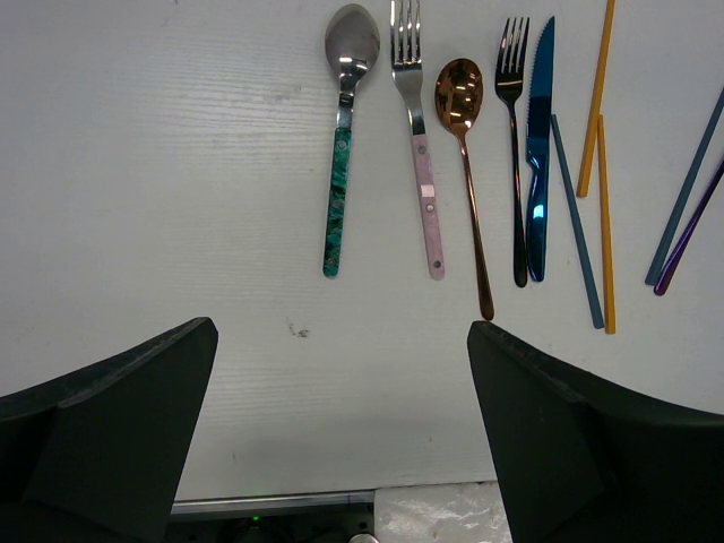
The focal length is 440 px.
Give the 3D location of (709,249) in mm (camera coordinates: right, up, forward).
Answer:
(314, 26, 389)

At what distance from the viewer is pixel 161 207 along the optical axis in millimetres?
337

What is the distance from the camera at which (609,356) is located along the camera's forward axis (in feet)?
1.273

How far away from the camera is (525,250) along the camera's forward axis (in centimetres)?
37.0

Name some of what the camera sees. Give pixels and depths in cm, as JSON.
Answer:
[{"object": "teal-handled spoon", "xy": [338, 146], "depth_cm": 33.7}, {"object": "copper spoon", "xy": [458, 100], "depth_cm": 33.3}, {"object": "pink-handled fork", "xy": [420, 146], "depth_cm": 34.8}, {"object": "blue knife", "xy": [540, 157], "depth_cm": 36.3}, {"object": "black fork", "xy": [516, 146], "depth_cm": 36.0}]

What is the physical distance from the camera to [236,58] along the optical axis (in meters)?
0.333

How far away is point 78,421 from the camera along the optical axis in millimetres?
77

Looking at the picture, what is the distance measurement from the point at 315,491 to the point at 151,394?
30.8cm

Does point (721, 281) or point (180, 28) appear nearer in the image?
point (180, 28)

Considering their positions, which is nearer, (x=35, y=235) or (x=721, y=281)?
(x=35, y=235)

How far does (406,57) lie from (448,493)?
1.195 feet

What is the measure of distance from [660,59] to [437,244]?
0.815ft

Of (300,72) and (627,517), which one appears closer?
(627,517)

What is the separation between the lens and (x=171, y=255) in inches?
13.45

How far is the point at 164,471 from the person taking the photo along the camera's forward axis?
11.1 cm

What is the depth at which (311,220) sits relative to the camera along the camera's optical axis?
350 mm

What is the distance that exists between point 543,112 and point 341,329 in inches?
9.58

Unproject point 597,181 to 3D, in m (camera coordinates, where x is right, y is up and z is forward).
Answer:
(0.205, 0.083, 0.373)
